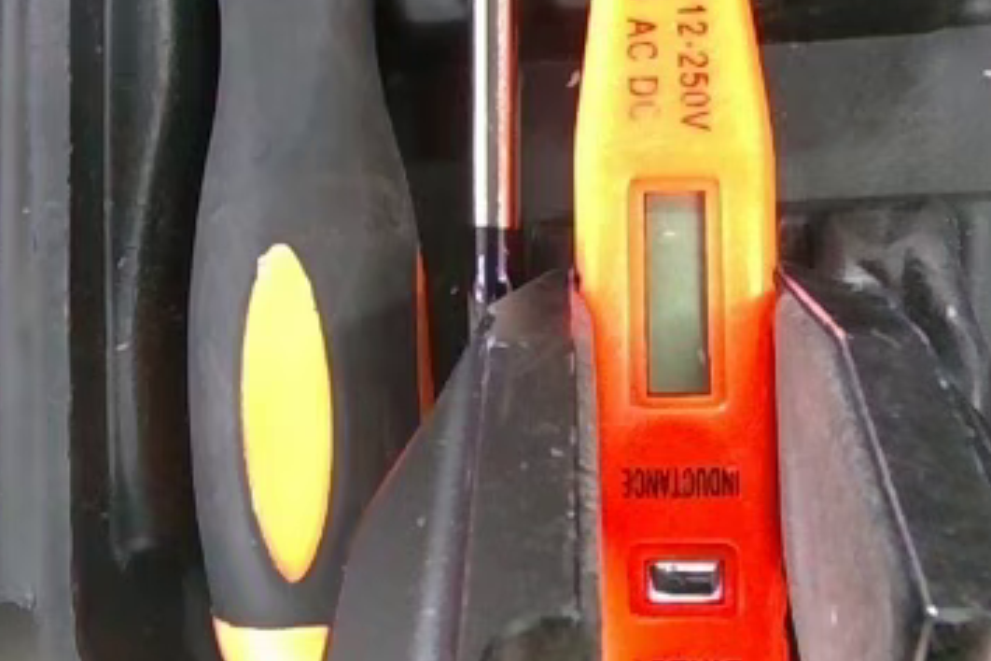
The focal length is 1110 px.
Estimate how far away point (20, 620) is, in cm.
10.8
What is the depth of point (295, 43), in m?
0.107
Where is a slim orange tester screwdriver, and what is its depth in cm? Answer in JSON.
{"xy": [659, 138], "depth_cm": 9.2}
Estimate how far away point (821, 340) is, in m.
0.082
